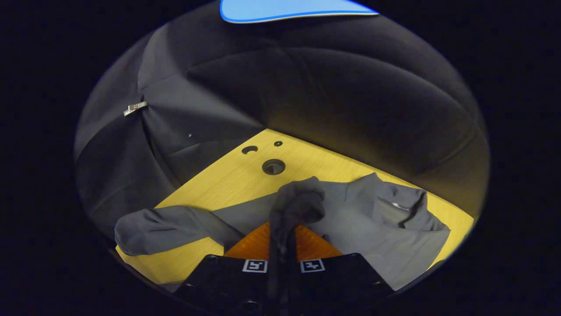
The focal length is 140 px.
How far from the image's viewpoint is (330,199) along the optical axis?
0.802 ft

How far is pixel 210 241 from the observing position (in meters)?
0.187

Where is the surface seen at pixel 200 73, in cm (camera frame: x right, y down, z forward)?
(-24.3, -30.2, 28.9)

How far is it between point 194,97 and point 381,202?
625mm

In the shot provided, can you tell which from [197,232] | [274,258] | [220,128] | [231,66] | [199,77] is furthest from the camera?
[220,128]

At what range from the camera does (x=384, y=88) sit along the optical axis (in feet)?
0.420

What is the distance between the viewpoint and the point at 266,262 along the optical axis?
6.2 centimetres

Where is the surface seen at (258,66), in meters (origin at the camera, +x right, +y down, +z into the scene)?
(-0.046, -0.215, 0.215)

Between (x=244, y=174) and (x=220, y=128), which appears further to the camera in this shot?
(x=220, y=128)

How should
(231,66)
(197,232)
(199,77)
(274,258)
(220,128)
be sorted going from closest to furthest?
1. (274,258)
2. (197,232)
3. (231,66)
4. (199,77)
5. (220,128)

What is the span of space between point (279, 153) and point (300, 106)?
0.158m

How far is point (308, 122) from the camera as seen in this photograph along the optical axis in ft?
1.071

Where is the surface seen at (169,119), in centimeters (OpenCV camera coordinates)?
(-45.2, -19.5, 40.8)

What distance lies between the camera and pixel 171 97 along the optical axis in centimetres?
34.3

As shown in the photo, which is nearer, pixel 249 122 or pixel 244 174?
pixel 244 174

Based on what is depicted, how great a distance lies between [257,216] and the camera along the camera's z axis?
0.221m

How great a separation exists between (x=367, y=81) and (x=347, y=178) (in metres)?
0.250

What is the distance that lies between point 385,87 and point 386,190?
0.232 m

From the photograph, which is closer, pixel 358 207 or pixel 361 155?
pixel 358 207

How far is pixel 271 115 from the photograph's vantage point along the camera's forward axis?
1.266 ft

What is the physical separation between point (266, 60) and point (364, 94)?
0.182m

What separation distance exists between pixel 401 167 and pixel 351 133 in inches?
6.80

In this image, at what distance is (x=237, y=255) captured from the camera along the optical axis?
0.232ft
